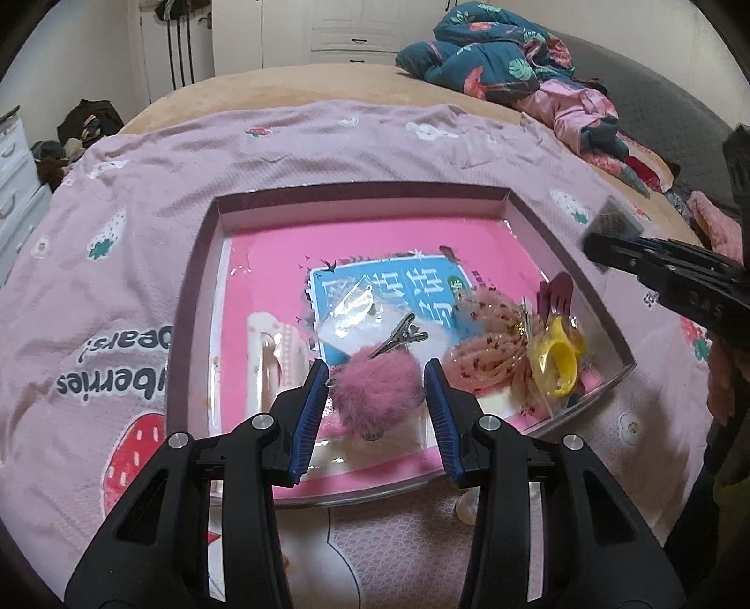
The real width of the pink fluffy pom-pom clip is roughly 0.036 m.
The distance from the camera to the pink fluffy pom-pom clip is 0.097 m.
